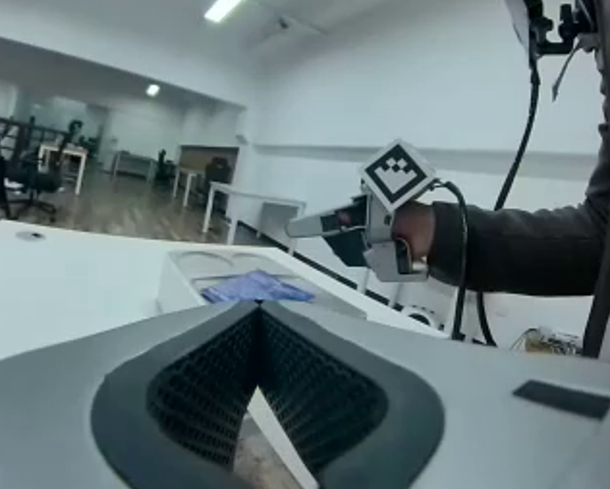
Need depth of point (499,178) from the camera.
2005 millimetres

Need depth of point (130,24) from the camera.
2897 millimetres

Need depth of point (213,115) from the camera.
5304 millimetres

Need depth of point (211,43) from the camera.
3718 millimetres

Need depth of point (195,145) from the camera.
5490 millimetres

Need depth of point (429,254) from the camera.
343 millimetres

